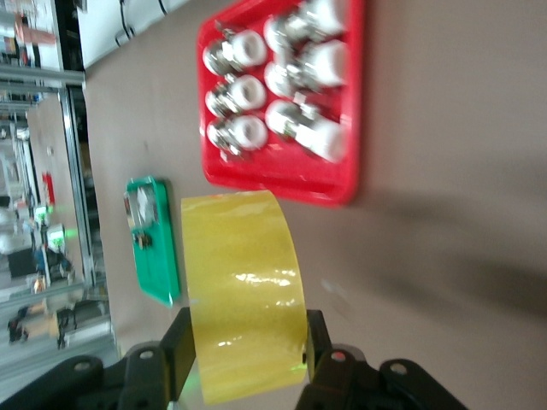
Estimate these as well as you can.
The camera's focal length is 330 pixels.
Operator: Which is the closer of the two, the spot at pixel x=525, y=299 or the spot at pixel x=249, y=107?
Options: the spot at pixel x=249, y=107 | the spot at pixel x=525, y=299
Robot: the spot at pixel x=525, y=299
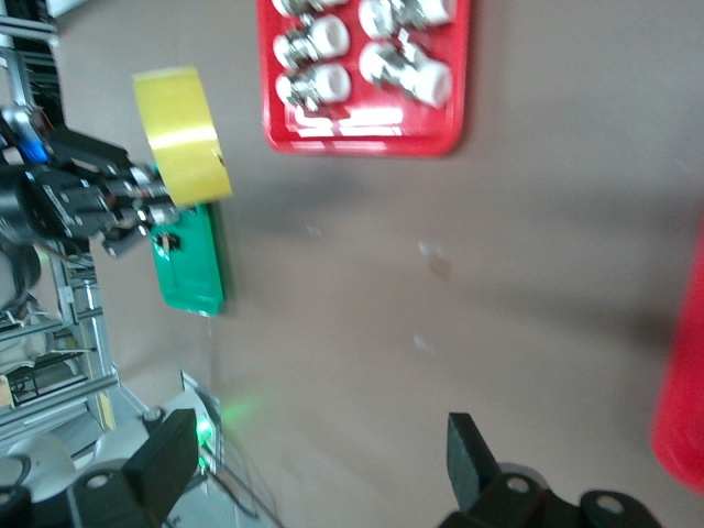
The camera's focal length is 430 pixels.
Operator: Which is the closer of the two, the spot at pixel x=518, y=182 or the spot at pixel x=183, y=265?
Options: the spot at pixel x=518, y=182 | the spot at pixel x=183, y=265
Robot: the spot at pixel x=518, y=182
